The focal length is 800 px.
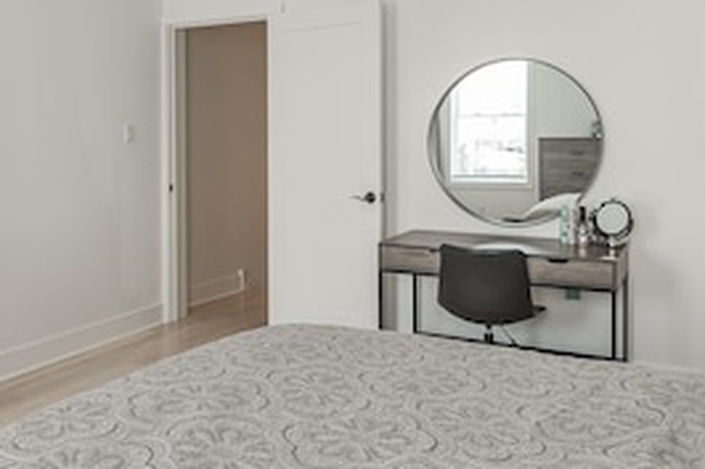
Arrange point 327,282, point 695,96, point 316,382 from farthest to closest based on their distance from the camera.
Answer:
point 327,282 → point 695,96 → point 316,382

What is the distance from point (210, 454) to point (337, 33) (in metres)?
3.51

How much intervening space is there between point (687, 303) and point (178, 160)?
10.2ft

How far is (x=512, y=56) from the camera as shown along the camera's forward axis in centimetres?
440

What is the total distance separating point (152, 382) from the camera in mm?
1922

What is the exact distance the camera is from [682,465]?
1586 millimetres

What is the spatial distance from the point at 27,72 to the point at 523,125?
2.70m

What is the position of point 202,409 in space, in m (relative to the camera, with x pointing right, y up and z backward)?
(-0.33, -0.37, -1.74)

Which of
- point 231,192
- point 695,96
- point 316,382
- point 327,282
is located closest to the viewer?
point 316,382

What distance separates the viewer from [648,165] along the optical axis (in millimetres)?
4236

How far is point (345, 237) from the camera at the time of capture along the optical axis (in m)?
4.79

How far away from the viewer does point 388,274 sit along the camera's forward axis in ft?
15.4

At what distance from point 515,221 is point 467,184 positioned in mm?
324

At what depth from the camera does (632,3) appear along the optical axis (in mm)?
4149

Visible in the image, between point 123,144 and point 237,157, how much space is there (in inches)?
62.0

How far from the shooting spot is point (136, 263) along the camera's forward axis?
5.11m

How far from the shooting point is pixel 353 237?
4762 mm

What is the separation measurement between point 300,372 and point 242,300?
4.21 meters

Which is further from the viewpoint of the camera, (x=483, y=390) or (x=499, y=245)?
(x=499, y=245)

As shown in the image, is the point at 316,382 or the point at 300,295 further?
the point at 300,295

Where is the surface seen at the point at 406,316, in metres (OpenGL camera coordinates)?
(0.29, -0.46, -4.83)

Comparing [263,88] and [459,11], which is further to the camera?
[263,88]

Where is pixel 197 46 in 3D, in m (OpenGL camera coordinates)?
(-1.17, 1.41, -5.75)
